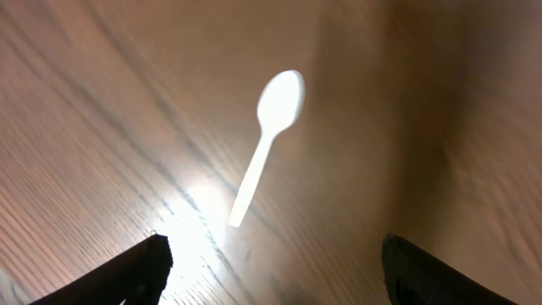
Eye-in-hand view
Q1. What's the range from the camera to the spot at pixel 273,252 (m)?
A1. 0.295

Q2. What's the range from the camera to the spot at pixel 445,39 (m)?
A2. 0.271

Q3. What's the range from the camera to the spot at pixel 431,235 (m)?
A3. 0.292

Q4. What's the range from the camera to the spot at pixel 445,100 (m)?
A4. 0.277

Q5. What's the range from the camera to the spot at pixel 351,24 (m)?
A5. 0.271

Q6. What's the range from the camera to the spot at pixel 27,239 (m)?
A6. 0.296

